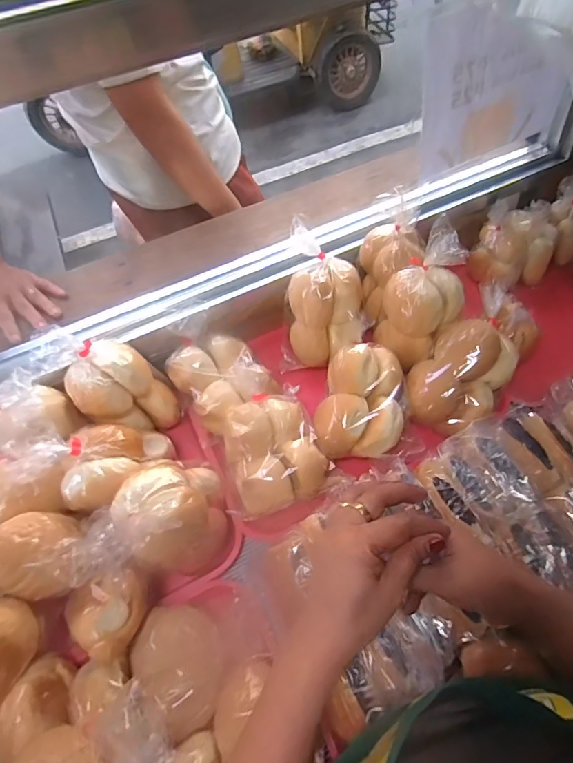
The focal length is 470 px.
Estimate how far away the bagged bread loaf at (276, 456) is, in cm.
59.9
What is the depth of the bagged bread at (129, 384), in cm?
62.4
